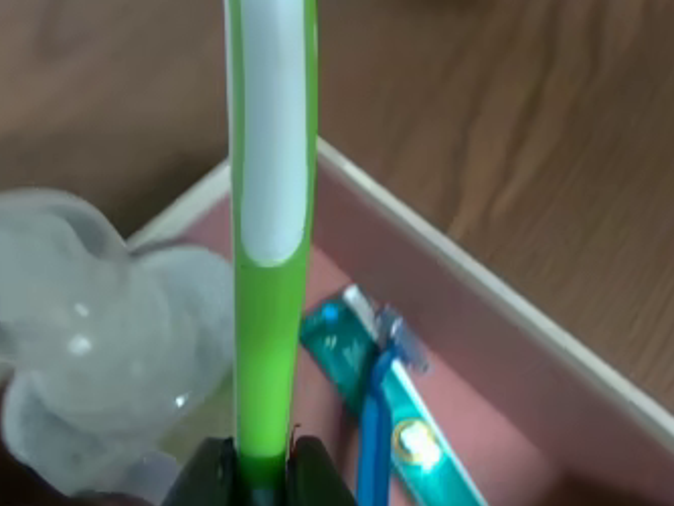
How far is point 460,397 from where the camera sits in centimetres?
27.2

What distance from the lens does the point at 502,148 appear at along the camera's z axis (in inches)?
12.75

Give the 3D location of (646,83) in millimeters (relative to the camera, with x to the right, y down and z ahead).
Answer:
(147, -82, 338)

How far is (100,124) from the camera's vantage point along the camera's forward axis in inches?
13.21

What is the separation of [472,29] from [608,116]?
0.08 m

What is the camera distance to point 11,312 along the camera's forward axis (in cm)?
11.7

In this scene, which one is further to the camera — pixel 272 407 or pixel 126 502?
pixel 126 502

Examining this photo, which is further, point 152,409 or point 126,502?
point 126,502

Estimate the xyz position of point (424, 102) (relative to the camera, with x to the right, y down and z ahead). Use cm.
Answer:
(4.2, -7.5, 33.6)

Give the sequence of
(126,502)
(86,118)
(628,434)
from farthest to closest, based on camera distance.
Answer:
(86,118), (126,502), (628,434)

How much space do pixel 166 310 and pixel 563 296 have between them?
0.19 metres

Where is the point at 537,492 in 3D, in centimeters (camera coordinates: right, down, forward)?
(7.2, 8.9, 25.6)

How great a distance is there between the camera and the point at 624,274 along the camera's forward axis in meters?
0.29

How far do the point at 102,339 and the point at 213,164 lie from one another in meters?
0.19

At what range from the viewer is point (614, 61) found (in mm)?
344

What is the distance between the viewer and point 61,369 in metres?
0.14

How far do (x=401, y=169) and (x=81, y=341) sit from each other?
21.1 cm

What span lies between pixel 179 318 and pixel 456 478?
0.13 meters

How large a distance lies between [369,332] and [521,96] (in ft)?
0.49

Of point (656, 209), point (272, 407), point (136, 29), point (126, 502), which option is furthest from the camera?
point (136, 29)

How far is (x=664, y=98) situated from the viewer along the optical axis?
13.15 inches

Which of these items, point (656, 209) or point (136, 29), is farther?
point (136, 29)

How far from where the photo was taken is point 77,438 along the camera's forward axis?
16.3 centimetres
